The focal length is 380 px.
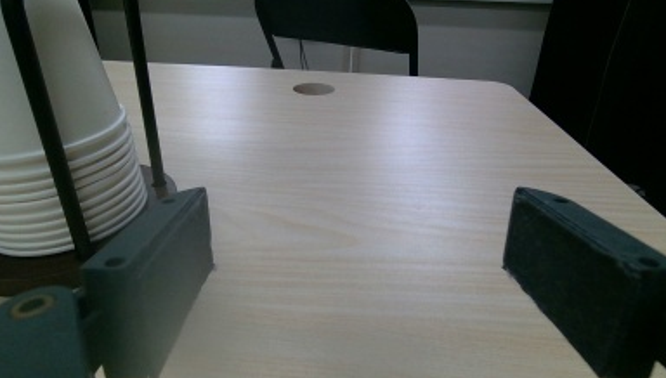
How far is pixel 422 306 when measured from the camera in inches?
6.83

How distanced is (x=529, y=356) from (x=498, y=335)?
0.013 m

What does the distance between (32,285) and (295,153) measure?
18.6 centimetres

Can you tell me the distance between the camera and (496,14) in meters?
1.448

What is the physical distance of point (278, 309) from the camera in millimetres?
168

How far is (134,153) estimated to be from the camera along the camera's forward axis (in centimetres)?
19.8

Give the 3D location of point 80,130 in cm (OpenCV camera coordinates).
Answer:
(-11.0, -2.5, 16.1)

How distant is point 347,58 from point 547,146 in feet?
4.384

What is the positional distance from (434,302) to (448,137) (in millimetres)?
199

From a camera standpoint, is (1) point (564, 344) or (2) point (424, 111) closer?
(1) point (564, 344)

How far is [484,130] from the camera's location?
35.5cm

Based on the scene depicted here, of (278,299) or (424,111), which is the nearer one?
(278,299)

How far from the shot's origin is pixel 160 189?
8.75 inches

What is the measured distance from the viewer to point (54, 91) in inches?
5.85

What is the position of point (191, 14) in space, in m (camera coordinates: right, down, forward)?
(-0.579, -0.715, 1.514)

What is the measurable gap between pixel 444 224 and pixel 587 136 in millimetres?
1316

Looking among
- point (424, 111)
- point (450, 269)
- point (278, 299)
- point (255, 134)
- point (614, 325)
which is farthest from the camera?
point (424, 111)

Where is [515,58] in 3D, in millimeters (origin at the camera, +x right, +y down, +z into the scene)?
(740, -530, 1524)

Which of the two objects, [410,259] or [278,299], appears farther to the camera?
[410,259]

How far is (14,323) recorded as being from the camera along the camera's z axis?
2.11 inches

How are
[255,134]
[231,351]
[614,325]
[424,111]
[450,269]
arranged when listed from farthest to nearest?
[424,111] → [255,134] → [450,269] → [231,351] → [614,325]

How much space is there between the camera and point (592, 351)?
0.231ft

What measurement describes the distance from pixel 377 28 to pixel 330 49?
2.311ft
